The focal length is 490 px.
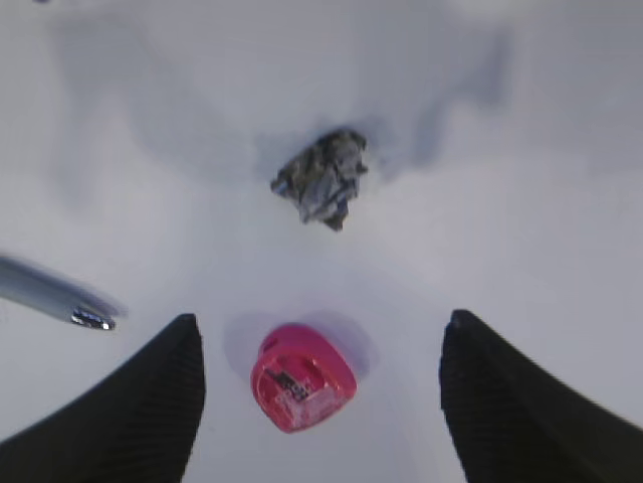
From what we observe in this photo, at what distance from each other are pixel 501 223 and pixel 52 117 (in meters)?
0.176

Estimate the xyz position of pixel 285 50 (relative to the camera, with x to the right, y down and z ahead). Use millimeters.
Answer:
(-13, -60, 174)

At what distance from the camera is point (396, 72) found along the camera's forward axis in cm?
17.4

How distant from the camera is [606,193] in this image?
0.598 ft

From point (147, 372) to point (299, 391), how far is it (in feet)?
0.407

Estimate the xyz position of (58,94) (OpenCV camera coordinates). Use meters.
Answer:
(-0.099, -0.048, 0.186)

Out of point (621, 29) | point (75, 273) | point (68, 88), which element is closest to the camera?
point (621, 29)

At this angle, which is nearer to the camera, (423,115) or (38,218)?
(423,115)

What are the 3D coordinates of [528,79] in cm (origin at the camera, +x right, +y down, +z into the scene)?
(7.1, -4.9, 17.1)

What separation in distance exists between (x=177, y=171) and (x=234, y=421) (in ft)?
0.392

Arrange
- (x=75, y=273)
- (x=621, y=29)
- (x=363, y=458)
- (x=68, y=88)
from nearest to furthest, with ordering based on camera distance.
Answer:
(x=621, y=29) → (x=68, y=88) → (x=75, y=273) → (x=363, y=458)

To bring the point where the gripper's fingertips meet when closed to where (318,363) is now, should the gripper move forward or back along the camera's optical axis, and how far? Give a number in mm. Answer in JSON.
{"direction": "forward", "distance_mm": 77}

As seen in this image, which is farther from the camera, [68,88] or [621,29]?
[68,88]

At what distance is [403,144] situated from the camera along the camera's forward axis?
7.17 inches

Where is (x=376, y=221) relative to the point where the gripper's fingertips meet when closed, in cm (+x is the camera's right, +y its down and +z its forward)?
(2.2, -2.6, 7.2)

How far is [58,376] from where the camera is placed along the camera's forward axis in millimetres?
230

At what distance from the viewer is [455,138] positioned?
0.180 meters

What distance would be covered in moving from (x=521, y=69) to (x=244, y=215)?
0.375 feet

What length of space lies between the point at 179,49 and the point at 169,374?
0.124 metres

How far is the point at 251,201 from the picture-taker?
0.638ft

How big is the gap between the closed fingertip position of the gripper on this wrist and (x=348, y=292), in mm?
84

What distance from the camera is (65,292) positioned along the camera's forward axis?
8.23 inches

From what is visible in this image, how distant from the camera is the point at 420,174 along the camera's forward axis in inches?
7.30

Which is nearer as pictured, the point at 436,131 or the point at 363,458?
the point at 436,131

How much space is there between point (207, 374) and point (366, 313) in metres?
0.078

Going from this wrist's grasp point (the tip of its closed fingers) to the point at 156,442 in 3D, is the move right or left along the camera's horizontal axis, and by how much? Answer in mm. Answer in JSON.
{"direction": "left", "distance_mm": 29}

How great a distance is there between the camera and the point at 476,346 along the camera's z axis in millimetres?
97
